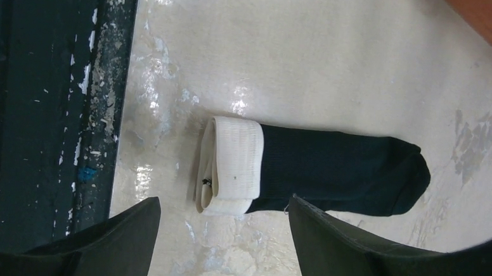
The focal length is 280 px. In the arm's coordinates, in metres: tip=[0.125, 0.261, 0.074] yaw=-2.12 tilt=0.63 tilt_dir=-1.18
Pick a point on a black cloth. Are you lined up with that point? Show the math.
Black cloth: pixel (356, 174)
Spot straight below the gripper: (188, 162)
Gap right in the image: about 0.149 m
Gap up in the image: about -0.026 m
Image right, in the arm's axes = (cos(yaw), sin(yaw)) = (cos(-2.12), sin(-2.12)) = (-0.522, -0.853)
Image up, in the arm's axes = (-sin(yaw), cos(yaw)) = (0.853, -0.522)
Move = gap right * image right + gap up * image up = 0.149 * (-0.522, -0.853) + (-0.026) * (0.853, -0.522) = (-0.100, -0.114) m
New position = tip + move = (0.125, 0.261) + (-0.100, -0.114) = (0.025, 0.147) m
Distance to move = sqrt((-0.100)^2 + (-0.114)^2) = 0.152 m
Lined up (within 0.02 m)? 0.152 >= 0.02, so no
